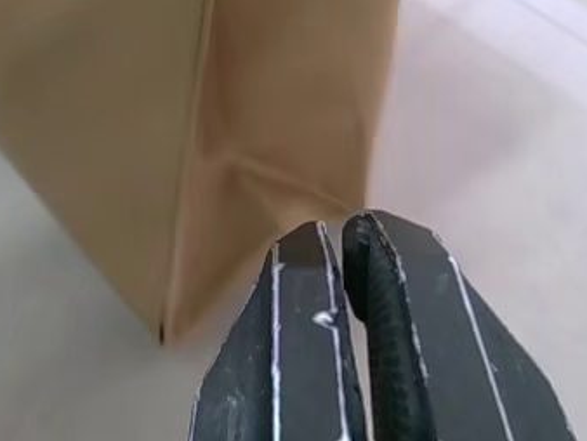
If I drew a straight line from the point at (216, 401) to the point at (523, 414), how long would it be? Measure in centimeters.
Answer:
around 2.8cm
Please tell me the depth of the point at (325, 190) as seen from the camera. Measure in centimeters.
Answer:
around 15.7cm
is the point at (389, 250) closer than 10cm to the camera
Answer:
yes
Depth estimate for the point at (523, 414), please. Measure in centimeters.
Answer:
around 6.4cm
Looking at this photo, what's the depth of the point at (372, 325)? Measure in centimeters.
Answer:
around 8.2cm
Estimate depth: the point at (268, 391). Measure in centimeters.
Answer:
around 6.5cm
